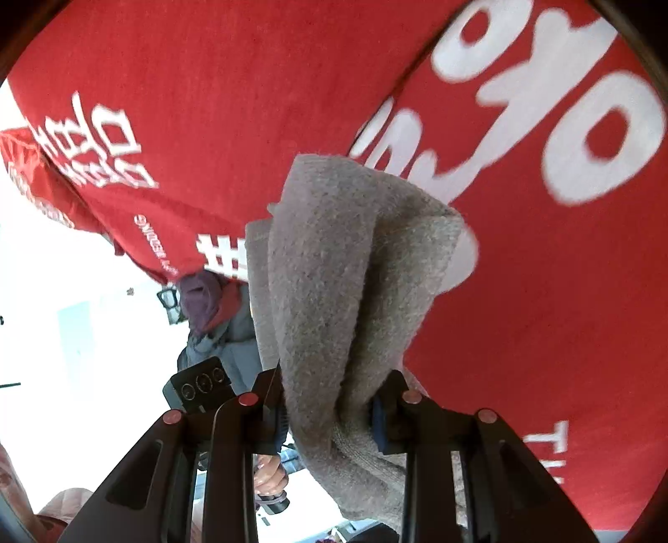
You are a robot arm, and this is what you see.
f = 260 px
Comparing the surface at <515, 298> and the surface at <389, 375>, the smaller distance from the camera belongs to the surface at <389, 375>.
The surface at <223, 196> sits 395 millimetres from the camera.
Taking depth into account, the surface at <354, 271> and the surface at <515, 298> are 149 millimetres apart.
The range from the camera to the surface at <321, 504> is 2432 millimetres.
The camera's distance to the surface at <354, 271> comes out to 79 millimetres.
In this image, the depth of the surface at <334, 456> is roughly 95 millimetres.
